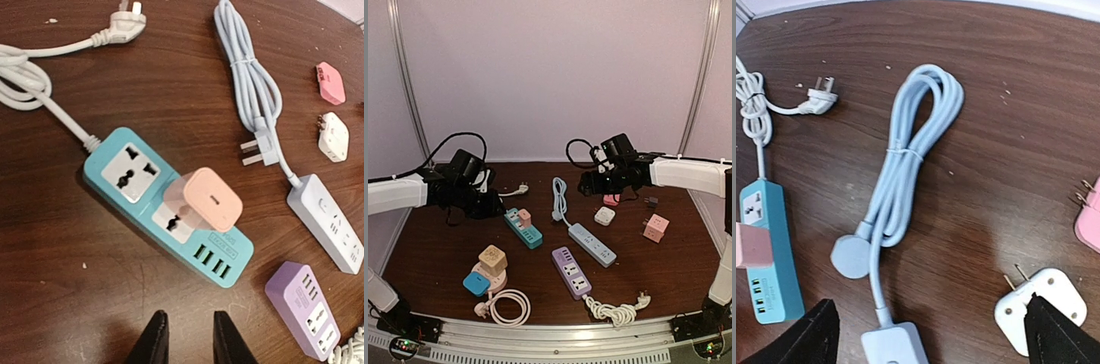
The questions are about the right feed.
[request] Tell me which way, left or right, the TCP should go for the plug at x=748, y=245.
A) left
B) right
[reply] A
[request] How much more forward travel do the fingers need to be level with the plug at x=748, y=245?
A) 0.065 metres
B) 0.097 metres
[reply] B
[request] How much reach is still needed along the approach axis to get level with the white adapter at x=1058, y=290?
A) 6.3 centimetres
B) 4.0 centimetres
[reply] A
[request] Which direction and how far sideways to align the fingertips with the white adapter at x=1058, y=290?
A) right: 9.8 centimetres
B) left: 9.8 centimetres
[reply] A
